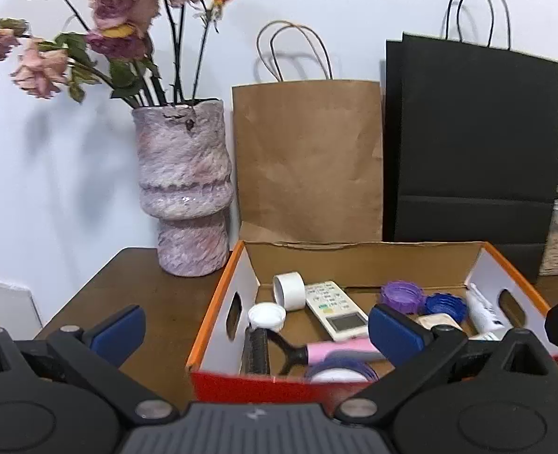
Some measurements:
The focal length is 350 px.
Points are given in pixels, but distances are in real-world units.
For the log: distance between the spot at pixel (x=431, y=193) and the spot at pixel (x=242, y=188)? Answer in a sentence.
The real-world distance between the spot at pixel (x=431, y=193) and the spot at pixel (x=242, y=188) is approximately 10.3 inches.
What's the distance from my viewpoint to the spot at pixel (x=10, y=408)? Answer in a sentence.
The spot at pixel (x=10, y=408) has a depth from the camera of 1.8 inches.
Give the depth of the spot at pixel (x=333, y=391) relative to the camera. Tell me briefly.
The depth of the spot at pixel (x=333, y=391) is 8.8 inches.
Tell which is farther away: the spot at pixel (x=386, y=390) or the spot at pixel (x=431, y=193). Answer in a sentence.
Of the spot at pixel (x=386, y=390) and the spot at pixel (x=431, y=193), the more distant from the viewpoint is the spot at pixel (x=431, y=193).
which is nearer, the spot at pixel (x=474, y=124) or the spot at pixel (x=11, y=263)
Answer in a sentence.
The spot at pixel (x=474, y=124) and the spot at pixel (x=11, y=263) differ in depth, and the closer of them is the spot at pixel (x=474, y=124).
